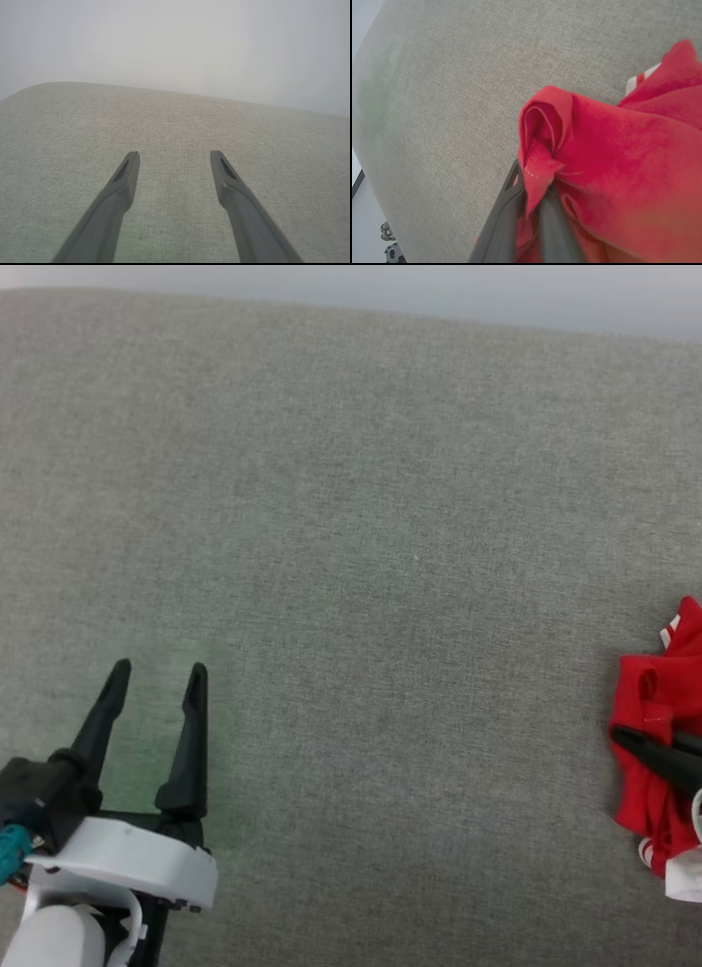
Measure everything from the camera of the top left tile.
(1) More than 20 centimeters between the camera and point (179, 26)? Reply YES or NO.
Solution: YES
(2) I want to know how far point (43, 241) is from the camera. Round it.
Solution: Looks like 0.14 meters.
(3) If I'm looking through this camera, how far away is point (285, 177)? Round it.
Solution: 0.21 meters.
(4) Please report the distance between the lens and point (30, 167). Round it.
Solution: About 0.20 meters.
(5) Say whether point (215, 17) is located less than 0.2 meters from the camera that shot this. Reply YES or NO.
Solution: NO
